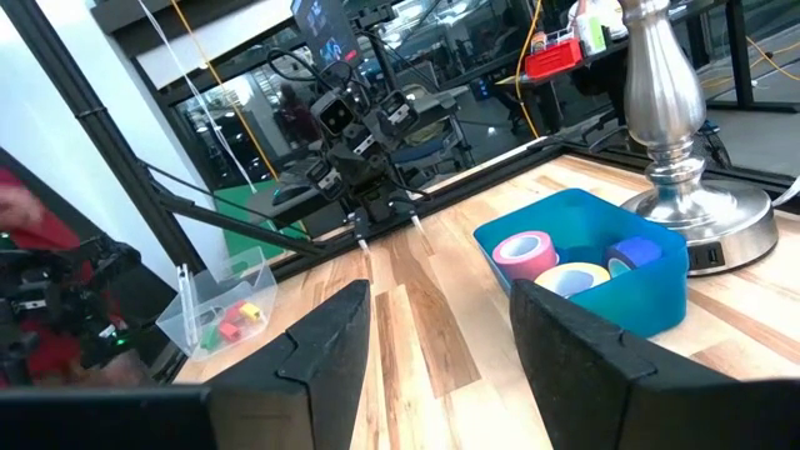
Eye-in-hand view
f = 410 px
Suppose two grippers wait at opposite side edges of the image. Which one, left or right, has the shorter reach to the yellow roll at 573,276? Right
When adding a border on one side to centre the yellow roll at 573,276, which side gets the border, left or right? Right
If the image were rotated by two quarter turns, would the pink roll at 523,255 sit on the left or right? Left
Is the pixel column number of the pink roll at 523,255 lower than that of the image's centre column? No
